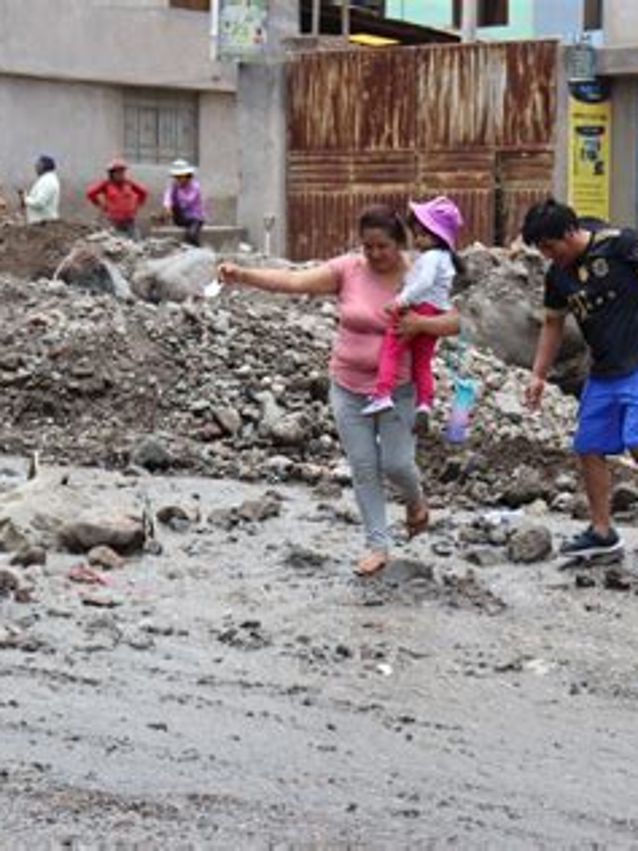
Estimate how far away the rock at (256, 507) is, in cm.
930.5
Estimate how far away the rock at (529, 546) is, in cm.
857.0
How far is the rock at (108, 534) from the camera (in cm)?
822.7
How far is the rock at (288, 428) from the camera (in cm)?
1122.7
